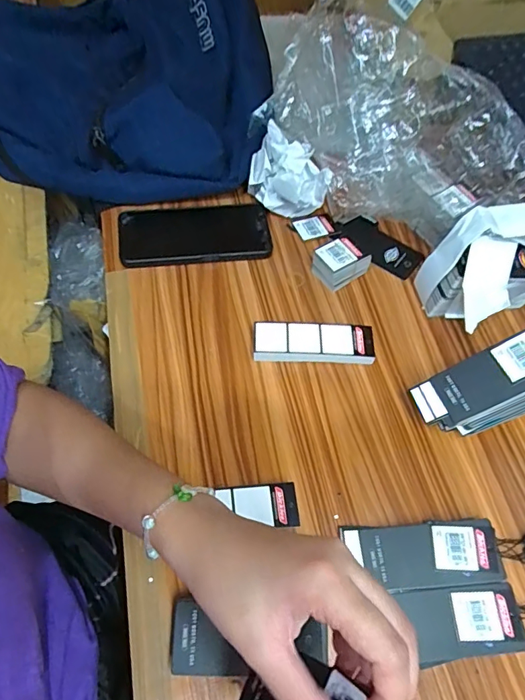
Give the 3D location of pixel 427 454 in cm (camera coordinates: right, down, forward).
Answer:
(15.5, 10.1, 42.5)

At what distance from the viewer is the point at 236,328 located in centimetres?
48.7

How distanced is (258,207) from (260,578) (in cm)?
46.7

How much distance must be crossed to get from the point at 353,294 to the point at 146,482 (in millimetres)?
347

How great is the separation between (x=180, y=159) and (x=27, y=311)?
24.3cm

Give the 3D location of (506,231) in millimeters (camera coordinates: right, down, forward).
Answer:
(224, -104, 454)

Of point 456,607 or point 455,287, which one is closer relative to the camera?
point 456,607

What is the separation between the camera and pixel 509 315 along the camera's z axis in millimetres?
522

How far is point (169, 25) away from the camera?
2.104 ft

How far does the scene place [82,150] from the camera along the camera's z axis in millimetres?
544

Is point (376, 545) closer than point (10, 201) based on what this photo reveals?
Yes

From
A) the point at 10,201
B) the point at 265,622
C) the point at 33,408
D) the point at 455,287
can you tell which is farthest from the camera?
the point at 10,201

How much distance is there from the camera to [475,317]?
1.483ft

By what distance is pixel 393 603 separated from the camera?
7.68 inches

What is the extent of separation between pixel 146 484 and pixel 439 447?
0.29 m

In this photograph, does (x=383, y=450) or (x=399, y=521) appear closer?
(x=399, y=521)

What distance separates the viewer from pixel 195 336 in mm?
477

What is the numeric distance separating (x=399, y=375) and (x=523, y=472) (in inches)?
5.69

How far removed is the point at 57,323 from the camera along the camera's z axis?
1.550 ft

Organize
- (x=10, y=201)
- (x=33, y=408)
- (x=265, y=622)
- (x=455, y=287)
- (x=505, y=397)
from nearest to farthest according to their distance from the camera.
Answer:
(x=265, y=622) → (x=33, y=408) → (x=505, y=397) → (x=455, y=287) → (x=10, y=201)

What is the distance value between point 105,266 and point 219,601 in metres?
0.41

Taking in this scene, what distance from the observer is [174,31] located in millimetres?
634

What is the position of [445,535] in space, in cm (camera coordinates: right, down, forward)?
(15.1, 15.6, 36.6)
